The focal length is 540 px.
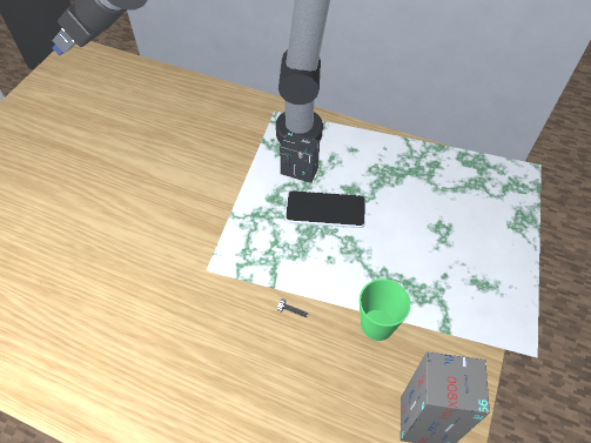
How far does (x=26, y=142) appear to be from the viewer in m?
1.186

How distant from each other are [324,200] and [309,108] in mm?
194

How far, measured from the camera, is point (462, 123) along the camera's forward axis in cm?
144.8

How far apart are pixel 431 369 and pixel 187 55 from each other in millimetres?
1299

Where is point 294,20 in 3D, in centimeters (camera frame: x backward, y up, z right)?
(-93.5, 35.6, -0.2)

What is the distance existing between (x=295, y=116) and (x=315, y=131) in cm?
6.7

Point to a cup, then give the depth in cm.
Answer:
(383,308), 95.3 cm

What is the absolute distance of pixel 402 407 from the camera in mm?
858

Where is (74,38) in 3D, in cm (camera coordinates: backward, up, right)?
(-93.5, 32.7, -39.4)

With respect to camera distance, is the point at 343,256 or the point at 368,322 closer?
the point at 368,322

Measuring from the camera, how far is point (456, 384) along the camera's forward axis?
689 mm

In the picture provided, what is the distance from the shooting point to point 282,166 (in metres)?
1.111

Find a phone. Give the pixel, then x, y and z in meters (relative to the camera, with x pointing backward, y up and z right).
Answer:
(326, 209), at (-1.076, 0.024, 0.061)

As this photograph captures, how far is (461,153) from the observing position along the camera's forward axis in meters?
1.170

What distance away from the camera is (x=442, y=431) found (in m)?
0.770

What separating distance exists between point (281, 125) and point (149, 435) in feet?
2.172

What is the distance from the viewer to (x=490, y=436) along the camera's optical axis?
151.4 cm

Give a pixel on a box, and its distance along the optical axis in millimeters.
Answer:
(299, 156), 1066 millimeters
